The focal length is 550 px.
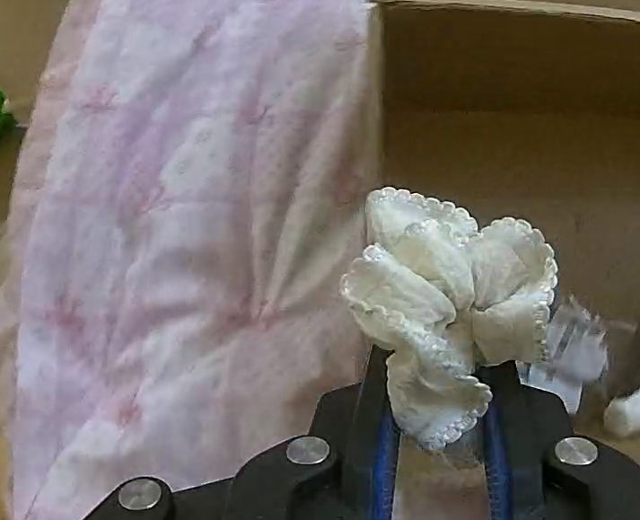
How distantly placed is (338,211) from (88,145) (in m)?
0.164

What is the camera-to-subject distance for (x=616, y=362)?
0.260m

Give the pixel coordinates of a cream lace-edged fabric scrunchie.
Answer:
[451, 304]

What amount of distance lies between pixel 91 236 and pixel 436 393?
279mm

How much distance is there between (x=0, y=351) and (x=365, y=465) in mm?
303

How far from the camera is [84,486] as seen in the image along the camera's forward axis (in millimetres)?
263

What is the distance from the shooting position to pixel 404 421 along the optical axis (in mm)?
95

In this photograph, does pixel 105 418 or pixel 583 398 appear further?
pixel 105 418

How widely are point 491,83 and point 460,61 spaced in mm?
30

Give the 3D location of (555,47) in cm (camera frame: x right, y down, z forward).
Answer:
(10.2, -9.4, 21.6)

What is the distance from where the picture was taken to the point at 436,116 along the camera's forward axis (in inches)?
11.67

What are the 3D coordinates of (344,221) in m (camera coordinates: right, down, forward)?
(0.014, -0.022, 0.319)

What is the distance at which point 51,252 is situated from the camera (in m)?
0.311

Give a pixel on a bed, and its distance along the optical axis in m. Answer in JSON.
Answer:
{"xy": [231, 92], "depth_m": 0.356}

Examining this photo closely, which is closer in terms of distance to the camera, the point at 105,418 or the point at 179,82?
the point at 105,418

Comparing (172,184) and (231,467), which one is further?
(172,184)

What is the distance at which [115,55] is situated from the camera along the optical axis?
338mm

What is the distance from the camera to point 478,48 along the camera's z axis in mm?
226

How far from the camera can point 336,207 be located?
0.323 meters
